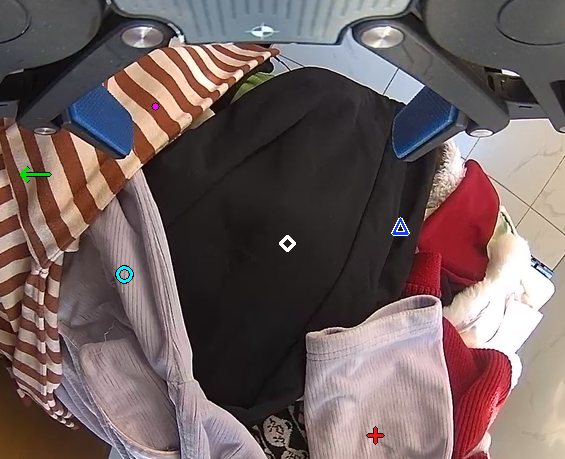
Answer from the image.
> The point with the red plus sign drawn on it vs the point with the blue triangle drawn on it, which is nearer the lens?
It looks like the point with the red plus sign drawn on it is nearer.
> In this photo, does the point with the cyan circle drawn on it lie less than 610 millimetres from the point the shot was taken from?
Yes.
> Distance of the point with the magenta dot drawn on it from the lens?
It's about 368 millimetres away.
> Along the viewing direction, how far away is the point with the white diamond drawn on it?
337 millimetres from the camera.
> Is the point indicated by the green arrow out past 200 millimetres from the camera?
Yes.
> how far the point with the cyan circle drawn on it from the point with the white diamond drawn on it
Around 136 millimetres, point to point.
